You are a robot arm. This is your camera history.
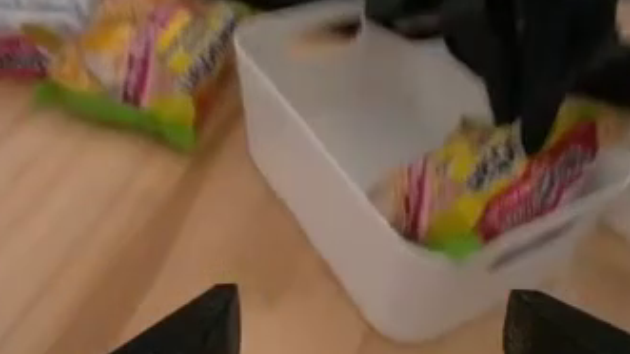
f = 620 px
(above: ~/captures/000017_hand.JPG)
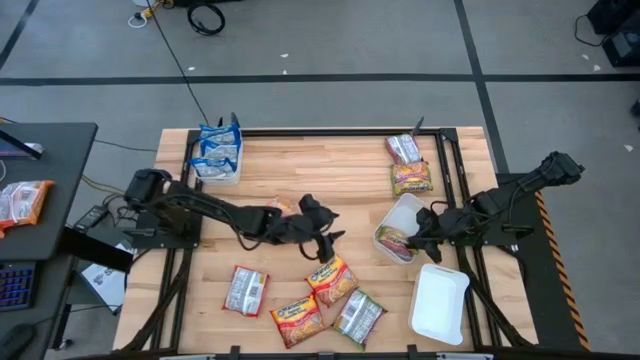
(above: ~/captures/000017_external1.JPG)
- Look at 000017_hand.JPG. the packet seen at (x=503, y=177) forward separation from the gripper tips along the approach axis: 184 mm
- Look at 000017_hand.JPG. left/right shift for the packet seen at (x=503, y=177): right 73 mm
